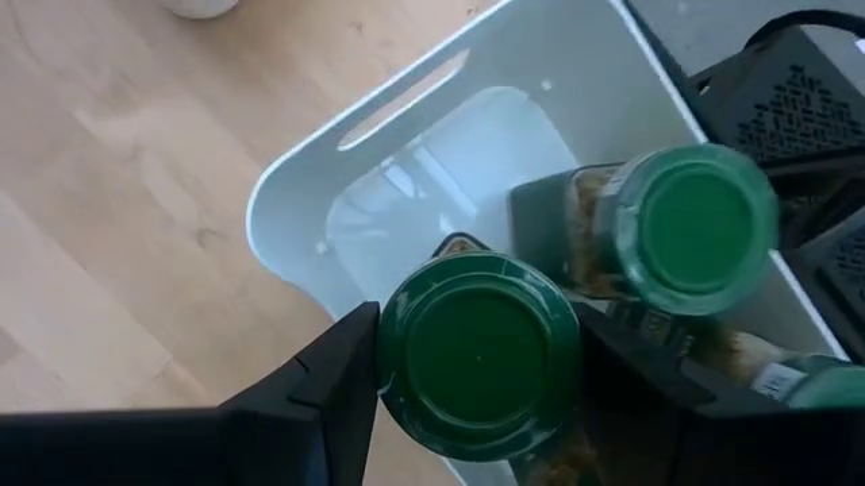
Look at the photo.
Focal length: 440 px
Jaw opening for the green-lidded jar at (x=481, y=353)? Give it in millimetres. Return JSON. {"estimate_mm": 41}
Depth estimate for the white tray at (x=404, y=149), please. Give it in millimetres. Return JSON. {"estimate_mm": 208}
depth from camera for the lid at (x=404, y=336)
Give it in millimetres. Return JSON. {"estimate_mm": 86}
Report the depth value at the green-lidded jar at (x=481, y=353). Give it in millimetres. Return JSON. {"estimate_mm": 87}
